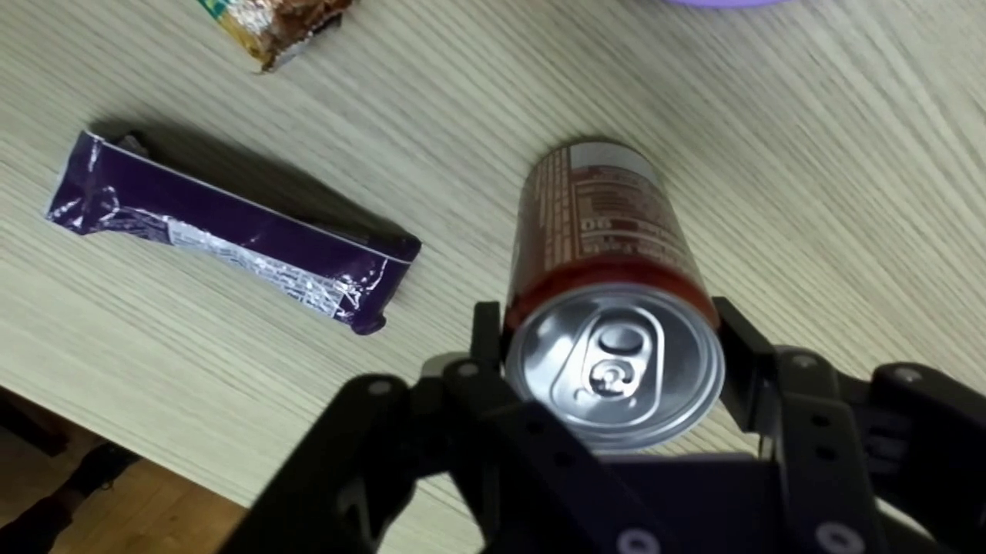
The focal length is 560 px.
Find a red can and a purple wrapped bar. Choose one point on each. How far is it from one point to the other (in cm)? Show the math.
Red can: pixel (608, 208), depth ≈ 16.1 cm
Purple wrapped bar: pixel (239, 231), depth ≈ 21.7 cm
Gap across the image ≈ 13.1 cm
Depth gap = 21.7 - 16.1 = 5.6 cm
Straight-line distance = sqrt(gap across the image^2 + depth gap^2) = sqrt(13.1^2 + 5.6^2) = 14.2 cm
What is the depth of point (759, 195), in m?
0.220
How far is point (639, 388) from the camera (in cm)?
14.3
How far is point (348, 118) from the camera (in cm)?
22.0
